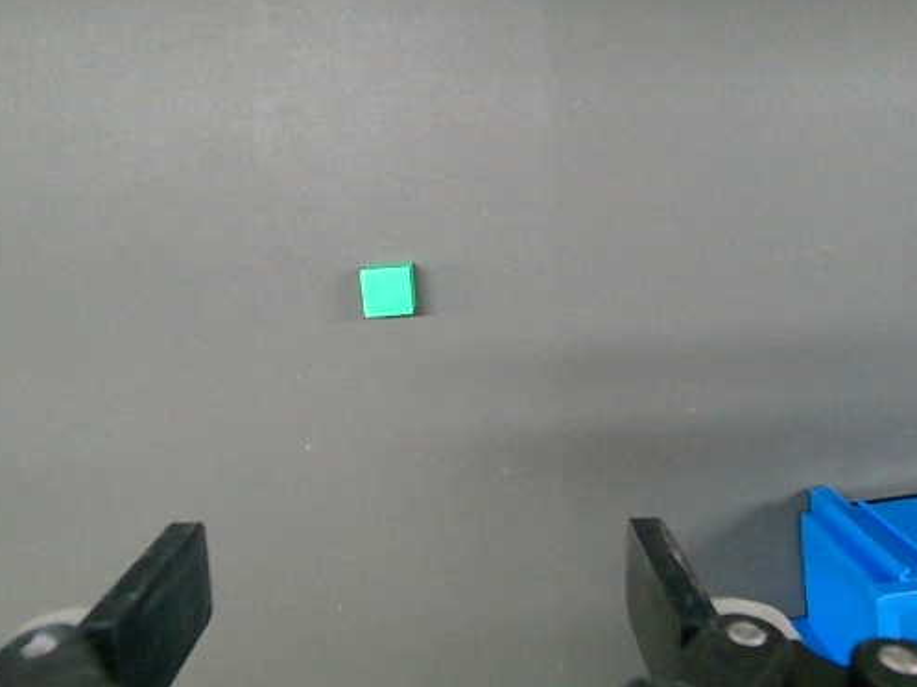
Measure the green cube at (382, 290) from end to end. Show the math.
Actual span ≈ 3.8 cm
Endpoints: (362, 292), (414, 288)
Span in pixels = √((414 - 362)² + (292 - 288)²) = 52 px
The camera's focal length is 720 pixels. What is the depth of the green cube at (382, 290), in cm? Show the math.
Distance from the camera = focal length × actual span / span in pixels = 720 × 3.8 / 52 = 52.6 cm
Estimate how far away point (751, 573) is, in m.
0.588
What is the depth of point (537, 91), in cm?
52.7
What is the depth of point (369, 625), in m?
0.600
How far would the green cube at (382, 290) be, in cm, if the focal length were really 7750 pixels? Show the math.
Distance from the camera = focal length × actual span / span in pixels = 7750 × 3.8 / 52 = 566.3 cm
